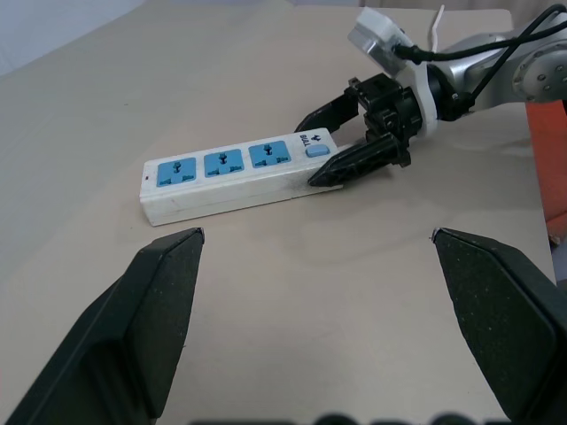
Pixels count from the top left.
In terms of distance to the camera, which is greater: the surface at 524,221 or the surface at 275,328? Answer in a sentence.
The surface at 524,221 is further.
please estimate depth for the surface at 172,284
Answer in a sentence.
It's about 3 inches away.
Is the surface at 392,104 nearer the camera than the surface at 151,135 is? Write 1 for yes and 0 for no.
1
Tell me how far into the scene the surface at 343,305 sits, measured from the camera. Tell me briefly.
Maybe 9 inches.
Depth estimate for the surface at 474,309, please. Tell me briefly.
Roughly 3 inches from the viewpoint.
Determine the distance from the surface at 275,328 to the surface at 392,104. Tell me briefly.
Around 8 inches, point to point.
